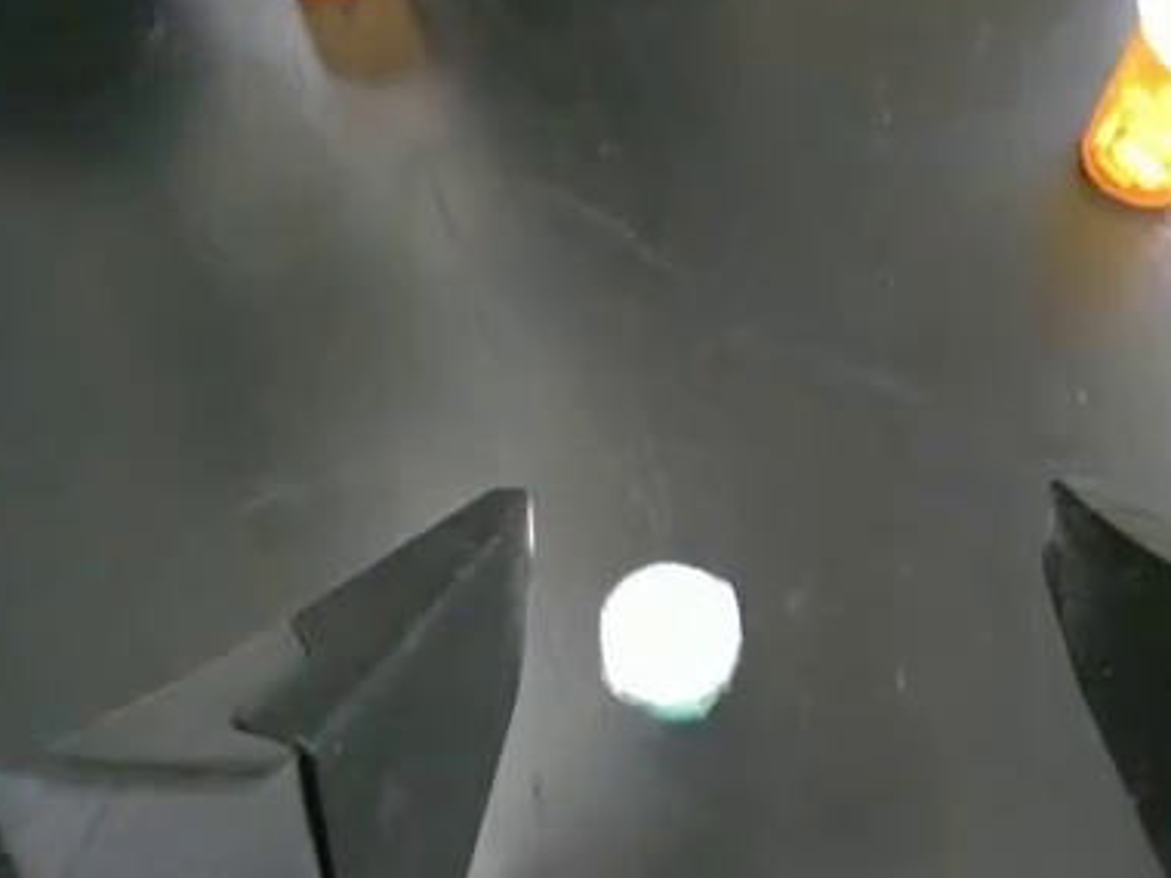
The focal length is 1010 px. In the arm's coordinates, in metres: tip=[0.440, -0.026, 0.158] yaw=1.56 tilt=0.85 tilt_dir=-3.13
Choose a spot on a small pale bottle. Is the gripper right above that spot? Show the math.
Small pale bottle: at (670, 642)
Spot straight below the gripper: (771, 745)
Gap right in the picture: about -0.021 m
Gap up in the picture: about 0.011 m
Picture right, in the arm's axes = (cos(yaw), sin(yaw)) = (cos(1.56), sin(1.56)) = (0.011, 1.000)
Picture up, in the arm's axes = (-sin(yaw), cos(yaw)) = (-1.000, 0.011)
Move = gap right * picture right + gap up * picture up = -0.021 * (0.011, 1.000) + 0.011 * (-1.000, 0.011) = (-0.011, -0.021) m
Goal = tip + move = (0.440, -0.026) + (-0.011, -0.021) = (0.429, -0.047) m
Distance to move = sqrt((-0.011)^2 + (-0.021)^2) = 0.024 m
Lined up (within 0.02 m)? 0.024 >= 0.02, so no
